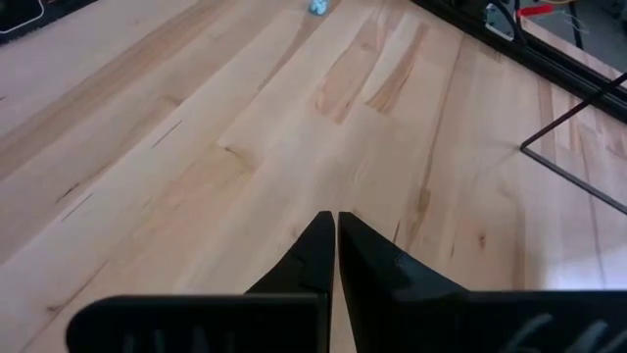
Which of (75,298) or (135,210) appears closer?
(75,298)

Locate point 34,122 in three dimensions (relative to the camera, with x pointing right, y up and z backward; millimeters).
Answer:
(-207, 41, -238)

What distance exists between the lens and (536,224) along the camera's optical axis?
339 mm

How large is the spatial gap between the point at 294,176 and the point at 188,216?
93 millimetres

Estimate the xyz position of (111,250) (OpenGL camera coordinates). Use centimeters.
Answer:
(-13.2, -4.9, -20.9)

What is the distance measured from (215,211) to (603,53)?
4.072 metres

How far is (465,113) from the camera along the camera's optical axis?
16.02 inches

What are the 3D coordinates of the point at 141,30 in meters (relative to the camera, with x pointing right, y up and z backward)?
(-0.169, 0.145, -0.317)

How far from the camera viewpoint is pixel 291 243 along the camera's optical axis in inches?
9.80

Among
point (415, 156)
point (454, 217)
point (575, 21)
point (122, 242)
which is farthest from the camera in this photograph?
point (575, 21)

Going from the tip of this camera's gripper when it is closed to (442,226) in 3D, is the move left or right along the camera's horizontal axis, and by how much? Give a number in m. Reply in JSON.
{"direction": "right", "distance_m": 0.113}

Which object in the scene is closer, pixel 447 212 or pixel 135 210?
pixel 135 210

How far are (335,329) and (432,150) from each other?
0.718 ft

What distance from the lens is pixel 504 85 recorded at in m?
0.472

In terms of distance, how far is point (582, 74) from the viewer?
1.752 feet

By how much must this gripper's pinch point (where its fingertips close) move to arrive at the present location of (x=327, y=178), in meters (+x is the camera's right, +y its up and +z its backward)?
(0.004, 0.016, -0.181)

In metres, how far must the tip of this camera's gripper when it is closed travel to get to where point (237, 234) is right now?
0.148

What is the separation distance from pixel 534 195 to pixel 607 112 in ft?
1.017

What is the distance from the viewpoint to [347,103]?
1.149ft

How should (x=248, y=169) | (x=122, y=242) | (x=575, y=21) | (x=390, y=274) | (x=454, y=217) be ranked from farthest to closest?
1. (x=575, y=21)
2. (x=454, y=217)
3. (x=248, y=169)
4. (x=122, y=242)
5. (x=390, y=274)

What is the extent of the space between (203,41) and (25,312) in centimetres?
27.2

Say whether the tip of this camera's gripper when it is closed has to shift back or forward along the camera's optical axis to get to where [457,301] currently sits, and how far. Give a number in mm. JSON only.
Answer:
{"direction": "back", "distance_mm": 70}

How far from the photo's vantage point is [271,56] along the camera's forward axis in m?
0.355

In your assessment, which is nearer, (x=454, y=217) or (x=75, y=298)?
(x=75, y=298)

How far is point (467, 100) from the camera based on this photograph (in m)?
0.422

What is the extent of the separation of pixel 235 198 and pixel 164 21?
21.9 cm

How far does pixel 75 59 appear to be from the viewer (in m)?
0.277
